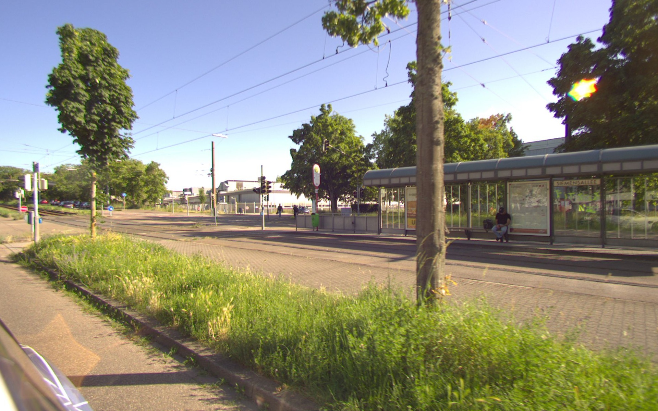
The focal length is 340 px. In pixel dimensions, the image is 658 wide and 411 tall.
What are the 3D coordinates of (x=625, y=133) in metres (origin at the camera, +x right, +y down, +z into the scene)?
(18.40, -4.18, 20.83)

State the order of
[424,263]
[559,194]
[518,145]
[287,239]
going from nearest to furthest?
[424,263] < [559,194] < [287,239] < [518,145]

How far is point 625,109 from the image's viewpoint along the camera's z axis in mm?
20865

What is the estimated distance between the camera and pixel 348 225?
1742cm

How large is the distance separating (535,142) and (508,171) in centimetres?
4243

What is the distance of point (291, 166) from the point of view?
139 ft

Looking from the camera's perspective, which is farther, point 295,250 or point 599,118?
point 599,118

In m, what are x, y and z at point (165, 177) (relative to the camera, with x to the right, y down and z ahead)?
(-34.23, -5.61, 73.91)

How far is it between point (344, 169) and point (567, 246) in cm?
2687

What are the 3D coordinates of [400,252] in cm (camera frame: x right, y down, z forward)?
(242, 147, 1078)

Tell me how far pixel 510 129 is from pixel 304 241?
29.4 meters

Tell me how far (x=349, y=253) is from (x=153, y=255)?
5.48m

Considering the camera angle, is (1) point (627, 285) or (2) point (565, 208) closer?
(1) point (627, 285)

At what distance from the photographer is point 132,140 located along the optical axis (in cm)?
1070

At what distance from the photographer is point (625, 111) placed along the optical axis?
21012mm

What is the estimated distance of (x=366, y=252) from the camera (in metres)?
10.8

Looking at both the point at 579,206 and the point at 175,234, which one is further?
the point at 175,234

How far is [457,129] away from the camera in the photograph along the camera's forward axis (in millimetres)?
26616

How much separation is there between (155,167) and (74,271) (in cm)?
7286

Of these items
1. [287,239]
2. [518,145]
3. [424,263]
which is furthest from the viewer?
[518,145]

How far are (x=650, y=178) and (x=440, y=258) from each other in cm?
676

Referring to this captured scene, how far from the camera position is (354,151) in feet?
109

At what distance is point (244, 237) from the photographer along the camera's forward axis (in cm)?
1675
